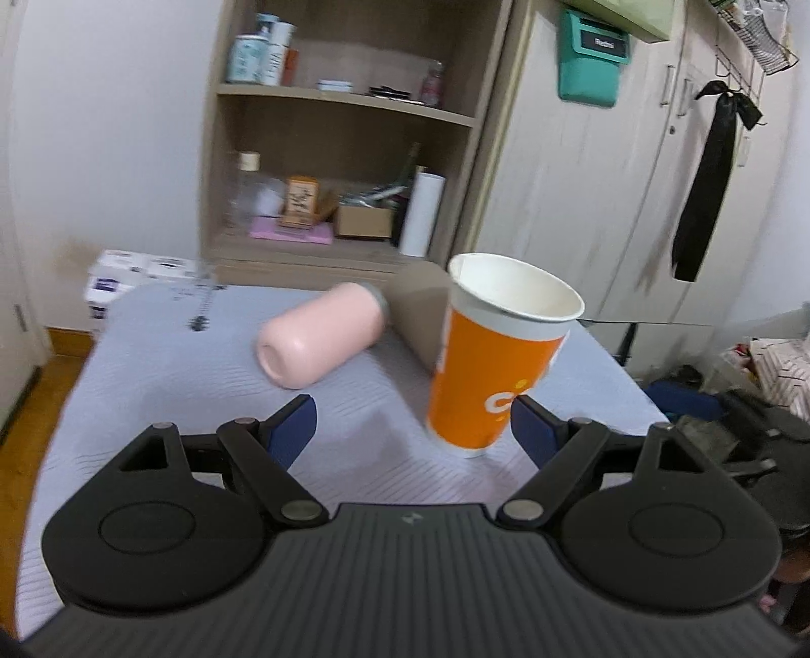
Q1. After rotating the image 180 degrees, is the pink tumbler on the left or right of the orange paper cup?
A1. right

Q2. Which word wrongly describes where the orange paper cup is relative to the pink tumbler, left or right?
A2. left

